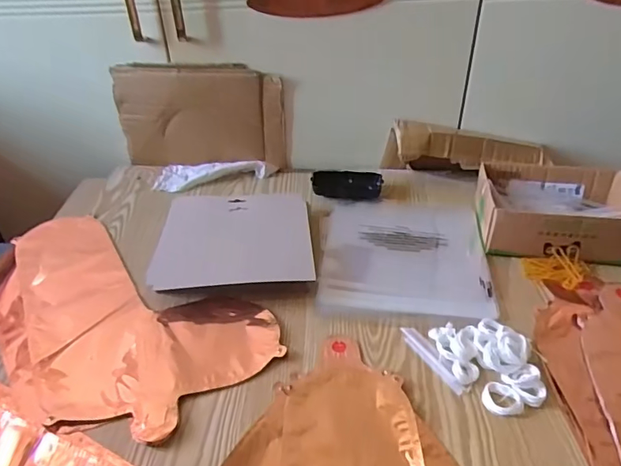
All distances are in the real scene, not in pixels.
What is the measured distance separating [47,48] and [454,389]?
4.077 feet

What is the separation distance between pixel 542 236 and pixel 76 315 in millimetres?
587

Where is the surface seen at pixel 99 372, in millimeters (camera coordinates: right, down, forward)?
(-226, 149, 493)

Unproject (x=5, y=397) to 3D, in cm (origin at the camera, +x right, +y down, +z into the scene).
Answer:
(-31.7, 17.1, 47.6)

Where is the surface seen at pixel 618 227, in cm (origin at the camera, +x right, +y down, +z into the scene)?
(36.6, -0.7, 57.9)

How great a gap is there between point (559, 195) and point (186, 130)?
1.982ft

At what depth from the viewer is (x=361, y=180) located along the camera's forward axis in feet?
2.526

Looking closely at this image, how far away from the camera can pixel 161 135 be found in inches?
32.33

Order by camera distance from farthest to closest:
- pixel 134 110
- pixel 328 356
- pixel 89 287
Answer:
1. pixel 134 110
2. pixel 89 287
3. pixel 328 356

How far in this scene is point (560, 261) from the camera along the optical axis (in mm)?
602

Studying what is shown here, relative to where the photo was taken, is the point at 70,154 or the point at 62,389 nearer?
the point at 62,389

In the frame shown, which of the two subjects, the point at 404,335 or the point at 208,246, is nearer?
the point at 404,335

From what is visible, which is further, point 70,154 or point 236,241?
point 70,154

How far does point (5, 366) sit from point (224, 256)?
27.2 cm

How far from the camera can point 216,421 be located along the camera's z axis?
450 mm

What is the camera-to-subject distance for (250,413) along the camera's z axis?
0.456 meters

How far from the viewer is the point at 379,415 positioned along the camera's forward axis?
1.474 ft

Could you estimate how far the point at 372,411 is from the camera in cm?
45.4

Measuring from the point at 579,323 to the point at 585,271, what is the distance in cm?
9.1

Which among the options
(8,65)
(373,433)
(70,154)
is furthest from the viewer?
(70,154)

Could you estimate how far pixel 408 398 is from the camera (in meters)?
0.464

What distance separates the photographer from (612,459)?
416mm

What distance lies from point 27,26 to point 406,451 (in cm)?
126.6
